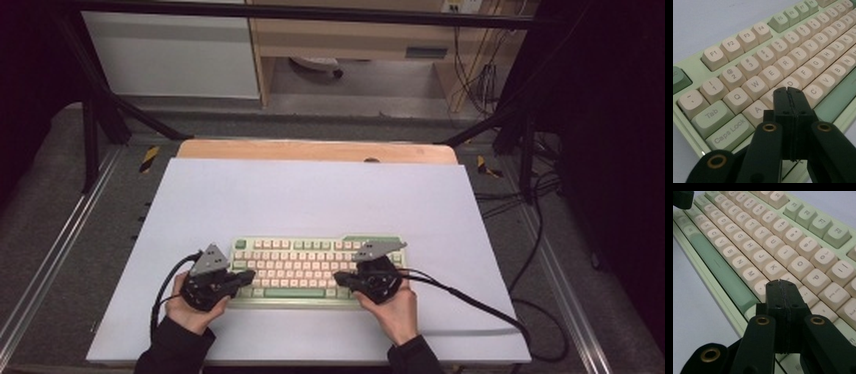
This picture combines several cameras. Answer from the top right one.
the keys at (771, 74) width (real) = 1.7 centimetres
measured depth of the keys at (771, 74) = 14.7 centimetres
